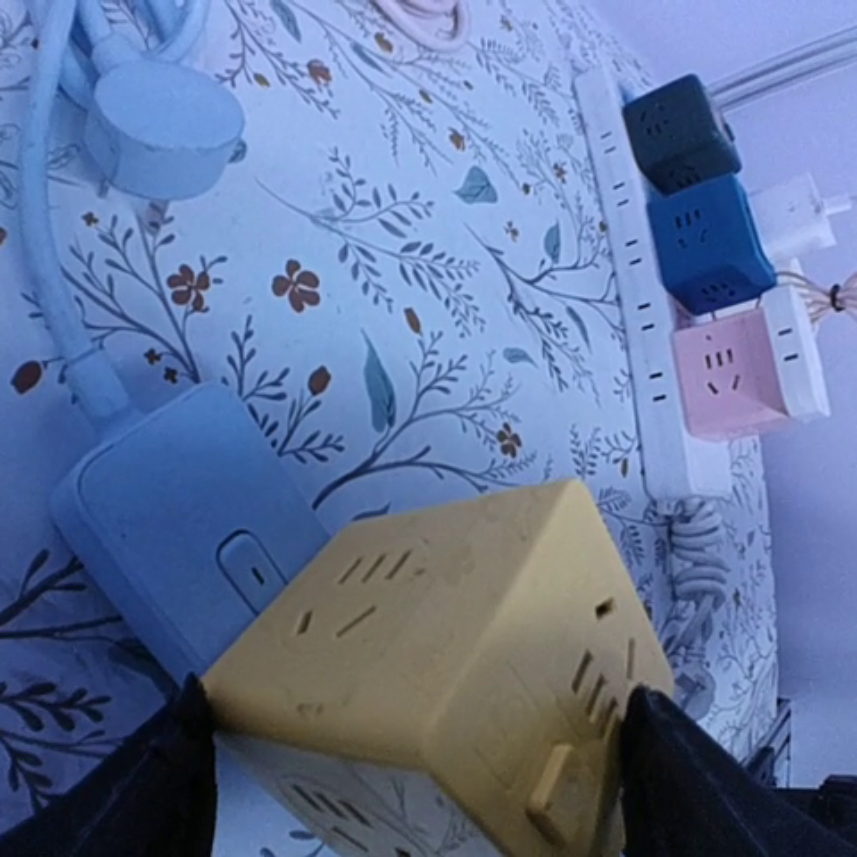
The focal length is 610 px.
Operator: Would choosing the plug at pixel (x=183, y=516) be an error if the request was for whichever of the plug and the socket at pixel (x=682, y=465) is further right in the image?
Robot: yes
Operator: To tow the socket farther from the plug, which way should the robot drag it, right or left?
Robot: right
